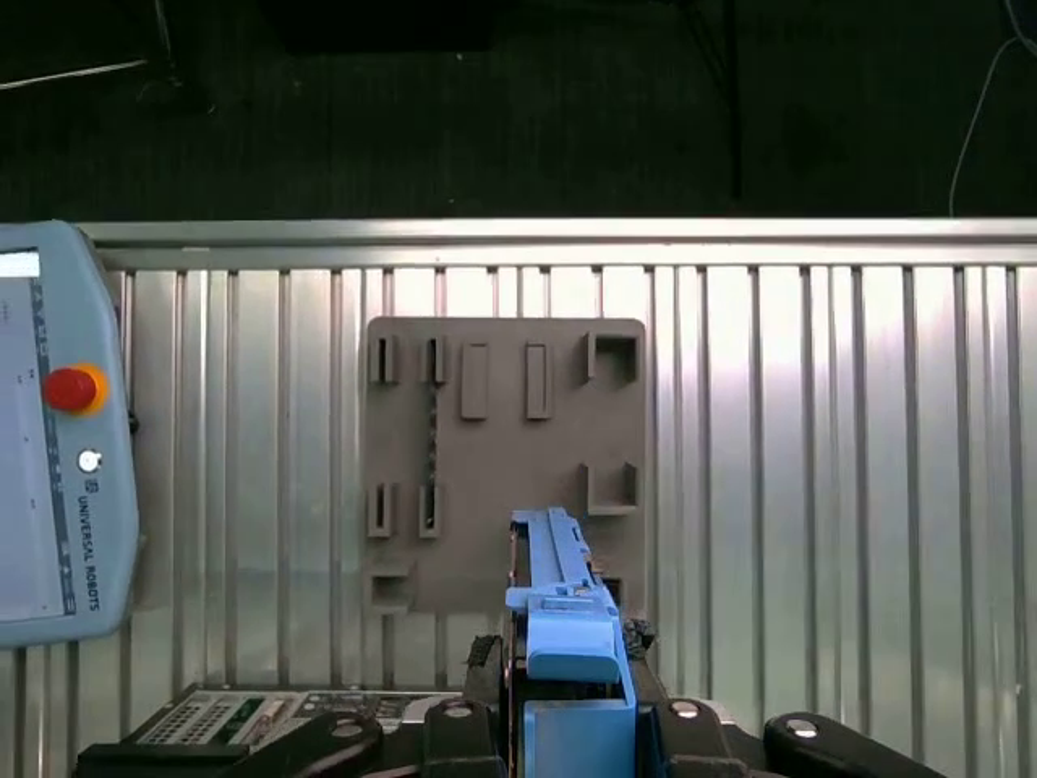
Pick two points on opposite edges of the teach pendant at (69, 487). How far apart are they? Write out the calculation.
Real size ~ 29.0 cm
Endpoints: (69, 224), (69, 639)
Apparent size = 639 - 224 = 415 px
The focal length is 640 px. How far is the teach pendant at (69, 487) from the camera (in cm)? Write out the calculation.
Distance = focal length * real size / apparent size = 640 * 29.0 / 415 = 44.7 cm
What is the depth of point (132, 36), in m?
1.16
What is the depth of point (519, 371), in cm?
47.1
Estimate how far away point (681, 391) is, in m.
0.48
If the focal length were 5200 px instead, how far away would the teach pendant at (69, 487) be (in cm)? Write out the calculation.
Distance = focal length * real size / apparent size = 5200 * 29.0 / 415 = 363.4 cm
